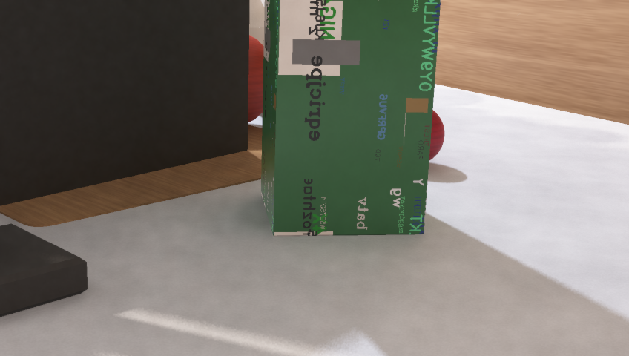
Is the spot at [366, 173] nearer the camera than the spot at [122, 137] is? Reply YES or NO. YES
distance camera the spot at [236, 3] 528 millimetres
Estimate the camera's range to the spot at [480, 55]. 911 millimetres
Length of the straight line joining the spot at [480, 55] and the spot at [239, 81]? 439 millimetres
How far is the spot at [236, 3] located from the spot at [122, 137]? 118 millimetres
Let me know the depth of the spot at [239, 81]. 543 millimetres
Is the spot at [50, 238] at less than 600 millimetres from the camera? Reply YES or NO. YES
